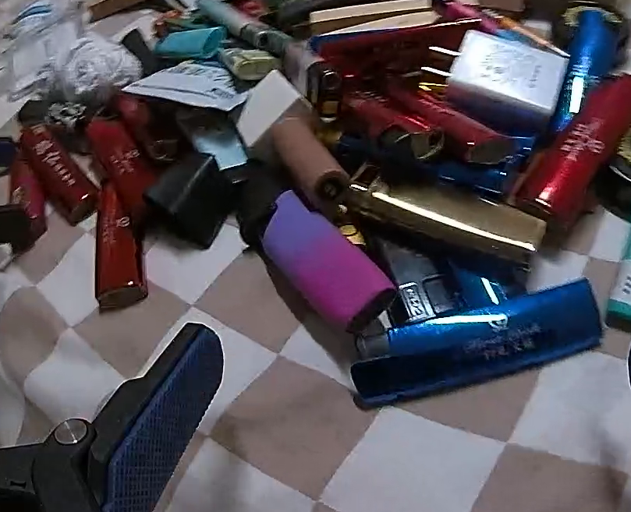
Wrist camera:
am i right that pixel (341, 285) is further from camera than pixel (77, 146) no
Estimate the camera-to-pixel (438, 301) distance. 15.4 cm
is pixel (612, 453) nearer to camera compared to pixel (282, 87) yes
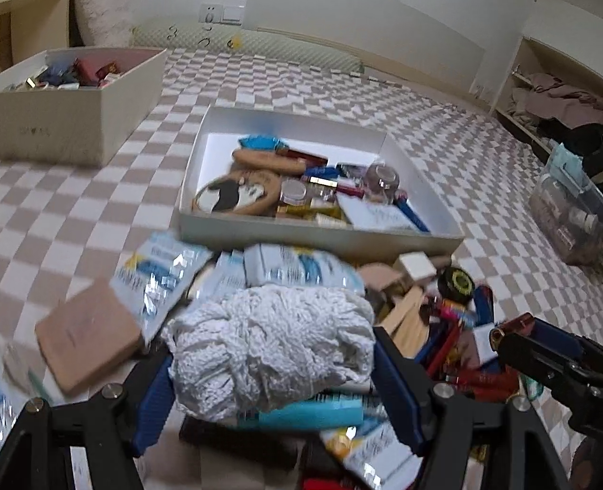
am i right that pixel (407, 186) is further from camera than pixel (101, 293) yes
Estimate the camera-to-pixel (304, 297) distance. 10.7 cm
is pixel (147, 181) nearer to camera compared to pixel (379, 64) yes
